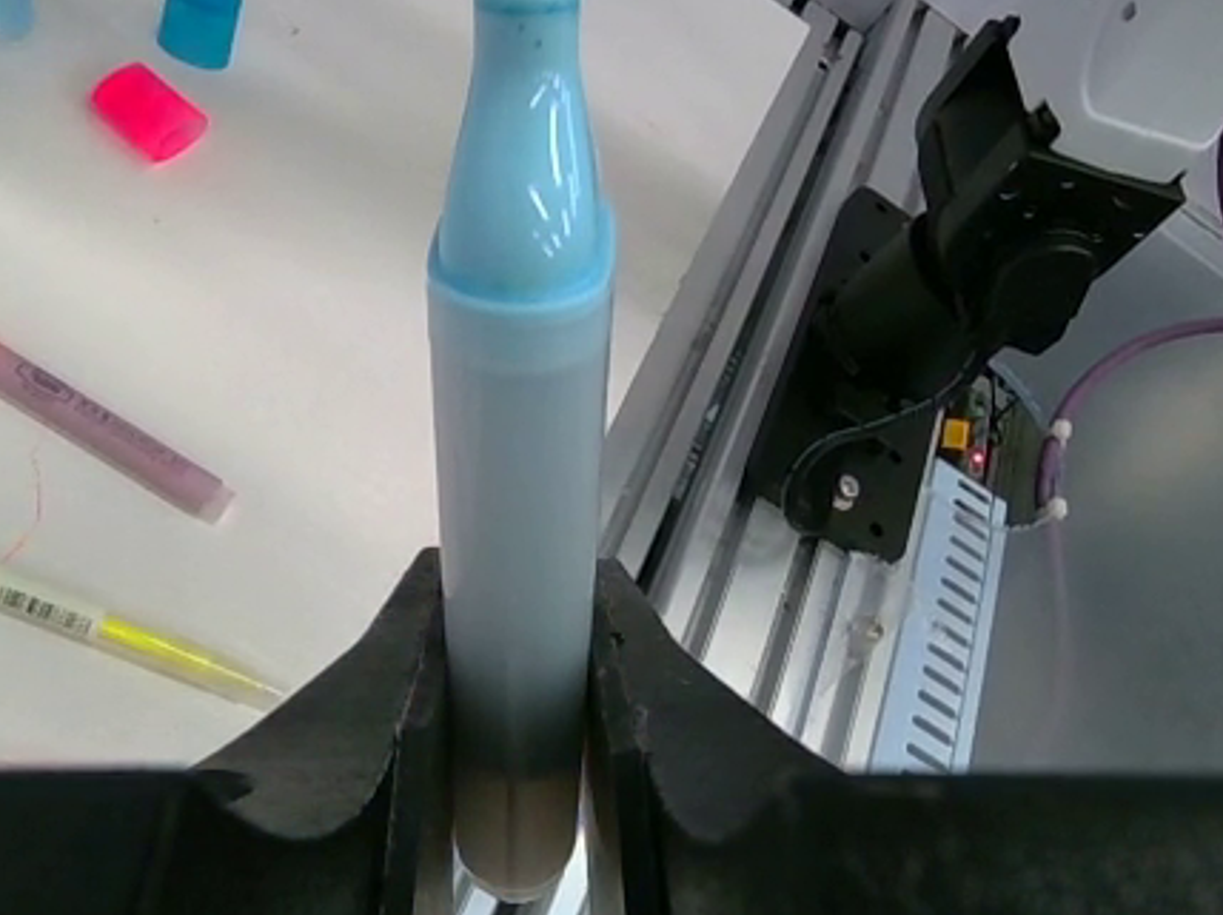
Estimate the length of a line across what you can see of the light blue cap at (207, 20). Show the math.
True span: about 2.6 cm
Edges: (162, 11), (235, 26)
Apparent span = sqrt((235 - 162)^2 + (26 - 11)^2) = 75 px
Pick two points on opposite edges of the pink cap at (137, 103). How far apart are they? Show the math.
True span: about 3.4 cm
Edges: (107, 77), (187, 146)
Apparent span = sqrt((187 - 107)^2 + (146 - 77)^2) = 106 px
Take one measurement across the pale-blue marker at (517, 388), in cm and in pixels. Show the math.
True span: about 1.3 cm
Edges: (436, 384), (603, 394)
Apparent span = sqrt((603 - 436)^2 + (394 - 384)^2) = 167 px
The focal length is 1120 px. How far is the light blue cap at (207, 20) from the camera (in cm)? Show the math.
Distance = focal length * true span / apparent span = 1120 * 2.6 / 75 = 38.8 cm
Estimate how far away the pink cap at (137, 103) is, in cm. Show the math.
Distance = focal length * true span / apparent span = 1120 * 3.4 / 106 = 35.9 cm
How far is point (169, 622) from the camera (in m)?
0.308
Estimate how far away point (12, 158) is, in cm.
36.0
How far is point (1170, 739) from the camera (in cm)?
45.3
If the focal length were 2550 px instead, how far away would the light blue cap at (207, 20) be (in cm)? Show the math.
Distance = focal length * true span / apparent span = 2550 * 2.6 / 75 = 88.4 cm
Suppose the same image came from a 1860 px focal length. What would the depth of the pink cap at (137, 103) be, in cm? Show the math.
Distance = focal length * true span / apparent span = 1860 * 3.4 / 106 = 59.7 cm
